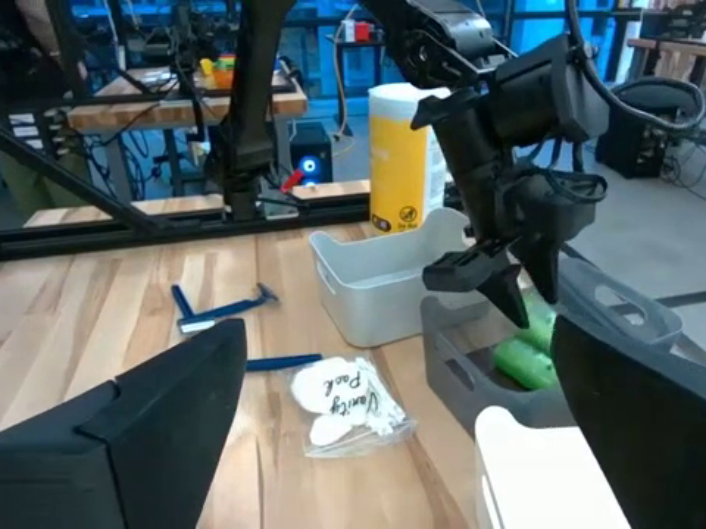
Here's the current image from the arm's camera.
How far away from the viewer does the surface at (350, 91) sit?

Maybe 4786 millimeters.

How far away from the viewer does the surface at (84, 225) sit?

Maybe 741 millimeters.

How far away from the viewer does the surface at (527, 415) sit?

Maybe 331 millimeters.

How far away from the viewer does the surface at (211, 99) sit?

Maybe 1696 millimeters.

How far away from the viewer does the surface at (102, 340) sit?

Maybe 528 millimeters.

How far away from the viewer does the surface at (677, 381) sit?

Maybe 71 millimeters.

